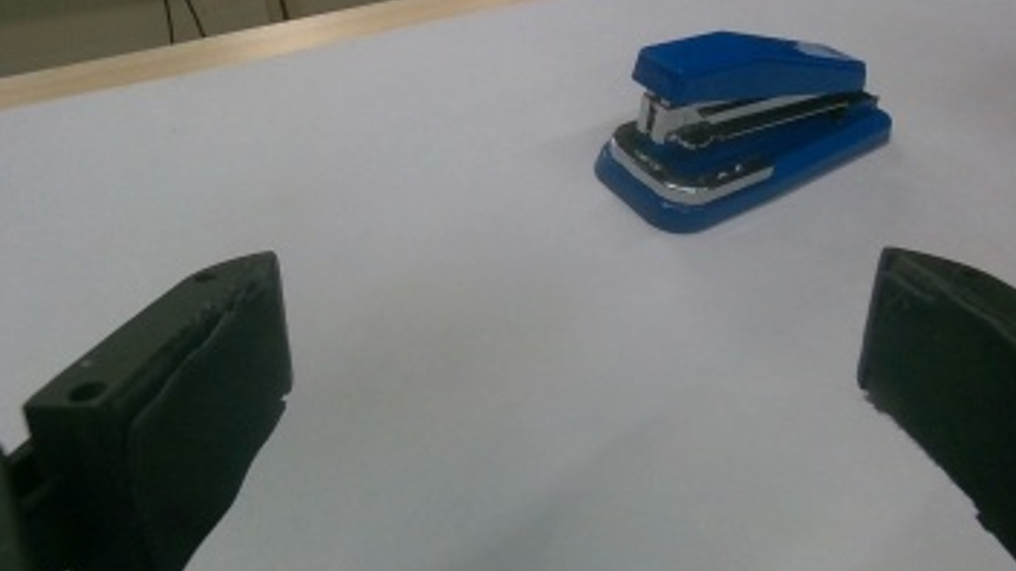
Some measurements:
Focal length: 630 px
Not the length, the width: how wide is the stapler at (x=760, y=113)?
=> Around 6.8 centimetres, I'd say.
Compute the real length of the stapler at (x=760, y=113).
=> Approximately 11.3 centimetres.
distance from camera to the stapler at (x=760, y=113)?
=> I'd say 24.9 centimetres.
